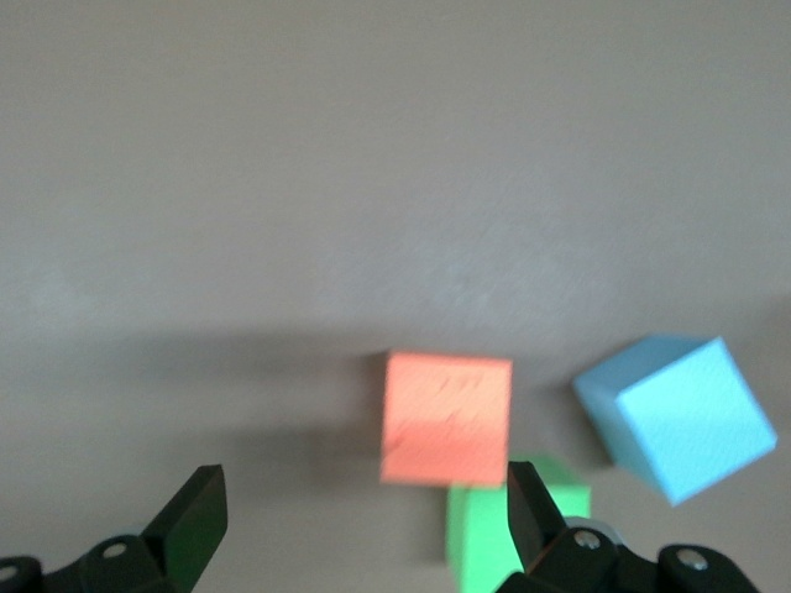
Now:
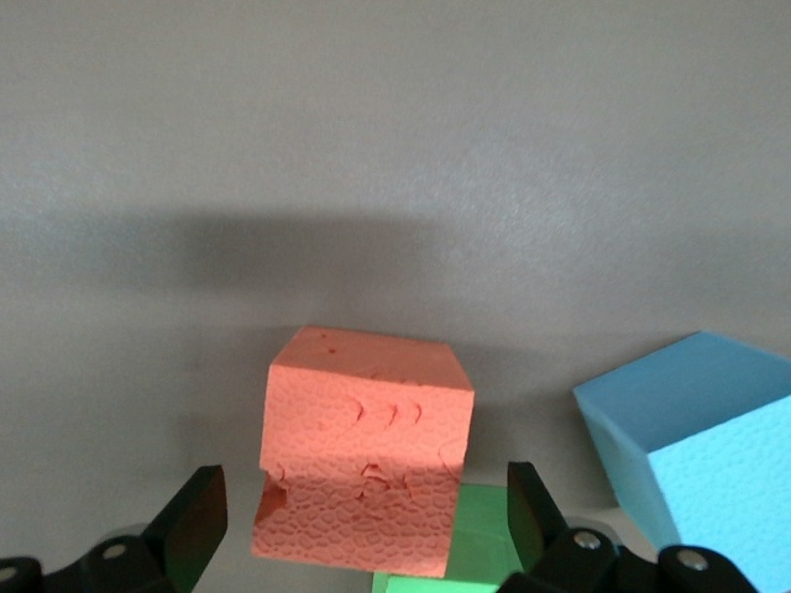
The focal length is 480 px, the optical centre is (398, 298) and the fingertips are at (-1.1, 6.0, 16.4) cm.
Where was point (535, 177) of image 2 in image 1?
[529, 244]
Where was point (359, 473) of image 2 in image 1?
[445, 419]
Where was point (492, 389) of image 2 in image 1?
[516, 385]
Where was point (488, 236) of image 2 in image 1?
[503, 284]
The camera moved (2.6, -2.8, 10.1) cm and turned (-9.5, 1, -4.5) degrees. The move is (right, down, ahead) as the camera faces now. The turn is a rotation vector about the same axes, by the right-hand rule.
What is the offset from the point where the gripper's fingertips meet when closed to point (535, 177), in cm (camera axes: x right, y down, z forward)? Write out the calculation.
Match in image 1: (529, 244)
Lens distortion: small
Without the rotation = (529, 244) rotated by (9.5, -1, 4.5) degrees = (531, 172)
Shift in y = 172 - 177 = -5 px, too small to triangulate
Estimated depth ~ 18.2 cm
Right of the camera = (x - centre x) * depth / focal length = (535 - 398) * 18.2 / 480 = 5.2 cm
Down from the camera = (y - centre y) * depth / focal length = (177 - 298) * 18.2 / 480 = -4.6 cm
From the fingertips = (right, down, depth) - fingertips = (5.2, -4.6, 18.2) - (-1.1, 6.0, 16.4) = (6.3, -10.6, 1.8) cm
Between the fingers? no
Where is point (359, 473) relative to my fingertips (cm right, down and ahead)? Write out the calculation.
Match in image 1: (445, 419)
Lens distortion: small
Without the rotation = (445, 419) rotated by (9.5, -1, 4.5) degrees = (429, 340)
Shift in y = 340 - 473 = -133 px
Pixels from centre = 340 - 298 = 42 px
Depth = (focal length * move down - pixels from centre * move ahead) / shift = (480 * (-2.8) - 42 * 10.1) / (-133) = (-1344 - 424.2) / (-133) = -1768.2 / (-133) = 13.3 cm
Right of the camera = (x - centre x) * depth / focal length = (359 - 398) * 13.3 / 480 = -1.1 cm
Down from the camera = (y - centre y) * depth / focal length = (473 - 298) * 13.3 / 480 = 4.8 cm
From the fingertips = (right, down, depth) - fingertips = (-1.1, 4.8, 13.3) - (-1.1, 6.0, 16.4) = (0.0, -1.2, -3.1) cm
Between the fingers? maybe
